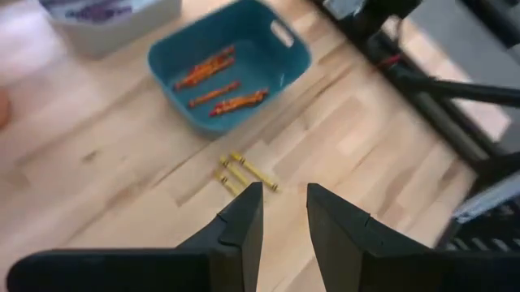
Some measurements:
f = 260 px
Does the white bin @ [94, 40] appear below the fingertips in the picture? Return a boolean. False.
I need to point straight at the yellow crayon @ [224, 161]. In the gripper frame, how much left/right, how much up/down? You'd move 6.6 cm left and 9.3 cm down.
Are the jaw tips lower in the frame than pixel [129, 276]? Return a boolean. False.
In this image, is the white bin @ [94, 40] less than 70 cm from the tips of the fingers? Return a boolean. true
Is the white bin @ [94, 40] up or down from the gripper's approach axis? Move the gripper up.
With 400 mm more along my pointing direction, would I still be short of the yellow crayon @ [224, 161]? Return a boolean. false
